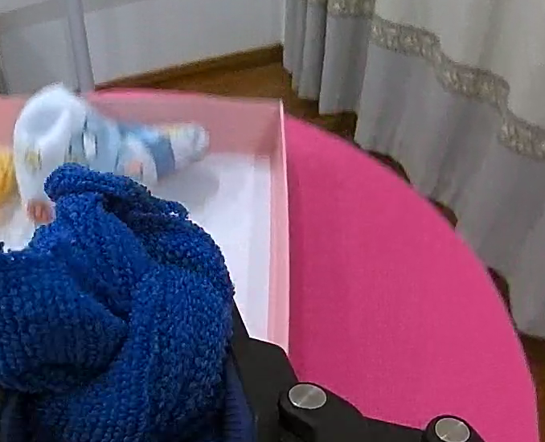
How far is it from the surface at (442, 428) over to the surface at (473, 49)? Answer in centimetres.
Roughly 107.8 cm
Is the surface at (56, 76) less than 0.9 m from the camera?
Nope
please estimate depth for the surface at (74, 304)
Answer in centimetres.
Roughly 7.3 cm
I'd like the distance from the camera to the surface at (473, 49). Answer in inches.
Roughly 38.8 in
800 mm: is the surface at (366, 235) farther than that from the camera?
Nope
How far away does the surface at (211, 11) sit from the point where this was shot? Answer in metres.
Roughly 1.589 m
